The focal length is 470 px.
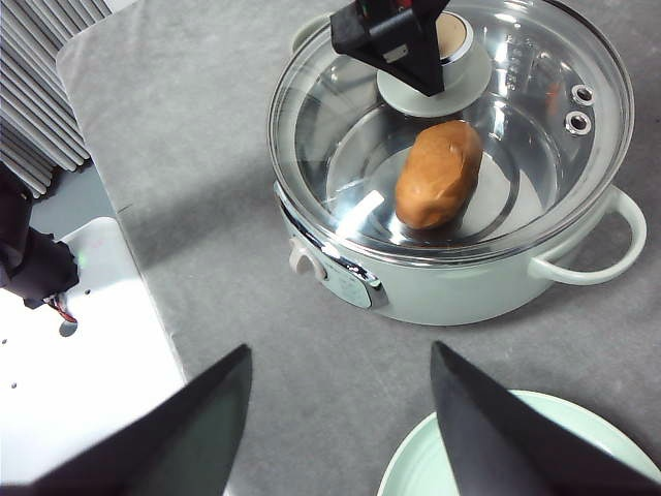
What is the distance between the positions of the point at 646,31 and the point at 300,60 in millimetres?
380

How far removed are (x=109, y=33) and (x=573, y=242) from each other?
0.663m

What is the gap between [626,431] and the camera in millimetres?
337

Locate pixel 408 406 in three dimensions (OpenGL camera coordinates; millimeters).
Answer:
(55, -127, -372)

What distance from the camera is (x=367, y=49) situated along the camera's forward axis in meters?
0.267

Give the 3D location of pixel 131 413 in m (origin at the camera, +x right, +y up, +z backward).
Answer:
(-0.182, -0.146, -0.412)

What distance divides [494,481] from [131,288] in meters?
0.451

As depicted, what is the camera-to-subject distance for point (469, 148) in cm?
35.0

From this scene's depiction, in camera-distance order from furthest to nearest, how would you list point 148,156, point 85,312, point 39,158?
point 39,158 > point 148,156 > point 85,312

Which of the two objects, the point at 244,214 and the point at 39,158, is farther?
the point at 39,158

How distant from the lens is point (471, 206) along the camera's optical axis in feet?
1.291

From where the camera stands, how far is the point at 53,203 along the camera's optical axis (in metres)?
1.566

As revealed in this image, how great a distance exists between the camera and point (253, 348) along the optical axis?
417 millimetres

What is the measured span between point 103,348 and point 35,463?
0.359 feet

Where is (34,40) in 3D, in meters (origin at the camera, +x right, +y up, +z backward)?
(-0.829, 0.560, -1.269)

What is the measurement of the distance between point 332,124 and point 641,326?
300mm

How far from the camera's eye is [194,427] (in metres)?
0.085

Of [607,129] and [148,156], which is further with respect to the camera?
[148,156]

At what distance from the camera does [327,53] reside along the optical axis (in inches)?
14.96

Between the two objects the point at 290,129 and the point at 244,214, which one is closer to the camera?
the point at 290,129

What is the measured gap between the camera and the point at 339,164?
43.0 cm

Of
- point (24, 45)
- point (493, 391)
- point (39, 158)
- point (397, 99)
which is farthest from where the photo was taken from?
point (39, 158)

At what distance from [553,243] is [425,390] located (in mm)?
164
